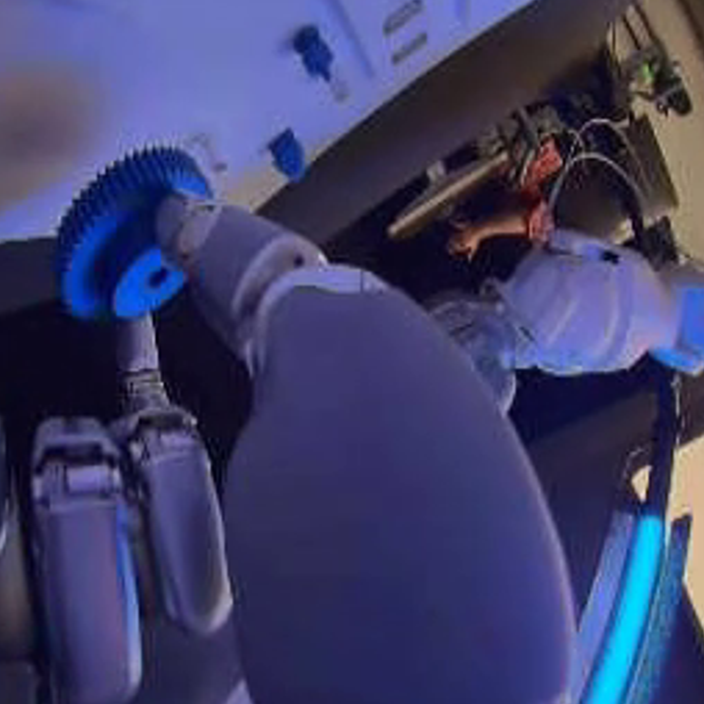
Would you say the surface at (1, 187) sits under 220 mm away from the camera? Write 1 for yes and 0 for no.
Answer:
1
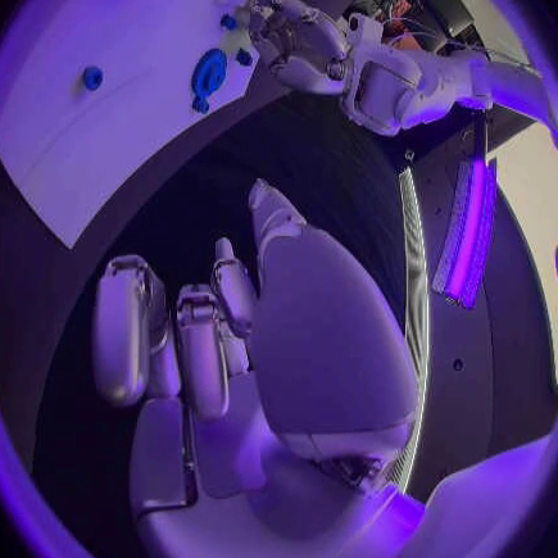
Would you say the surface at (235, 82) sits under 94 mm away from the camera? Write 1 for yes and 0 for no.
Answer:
0
